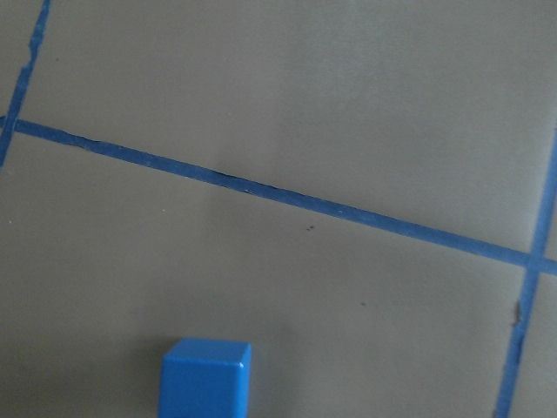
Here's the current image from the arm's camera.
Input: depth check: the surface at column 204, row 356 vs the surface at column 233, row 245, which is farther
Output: surface at column 233, row 245
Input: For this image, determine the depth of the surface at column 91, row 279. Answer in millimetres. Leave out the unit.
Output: 295
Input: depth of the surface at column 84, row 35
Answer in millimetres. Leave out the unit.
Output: 309
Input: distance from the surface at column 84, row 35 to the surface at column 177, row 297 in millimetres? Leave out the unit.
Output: 212
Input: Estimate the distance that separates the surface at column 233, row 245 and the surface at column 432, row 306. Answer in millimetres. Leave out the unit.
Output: 149
